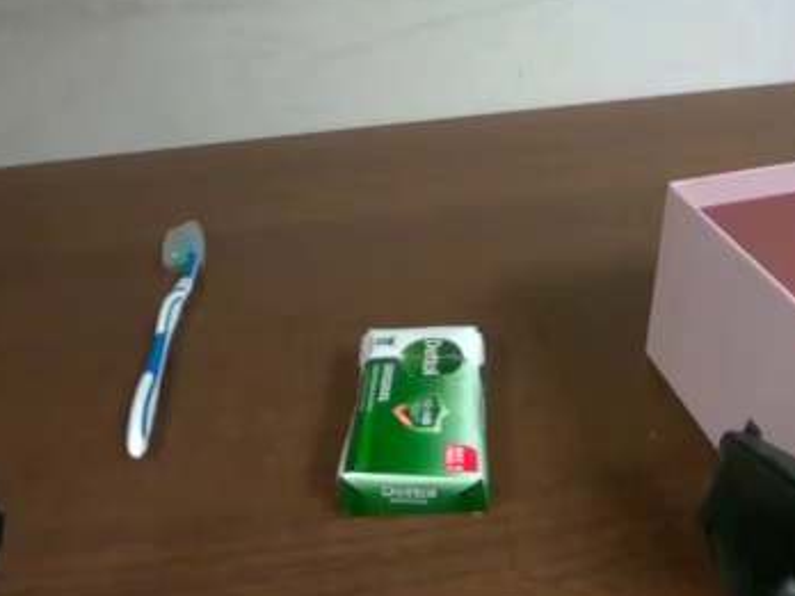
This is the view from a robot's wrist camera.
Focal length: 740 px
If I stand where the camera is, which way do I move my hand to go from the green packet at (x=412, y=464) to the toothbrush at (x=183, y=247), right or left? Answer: left
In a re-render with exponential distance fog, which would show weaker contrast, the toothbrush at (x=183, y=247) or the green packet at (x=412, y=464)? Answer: the toothbrush
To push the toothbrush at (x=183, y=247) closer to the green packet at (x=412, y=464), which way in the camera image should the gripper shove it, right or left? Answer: right
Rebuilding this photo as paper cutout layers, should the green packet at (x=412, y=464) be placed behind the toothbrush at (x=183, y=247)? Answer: no
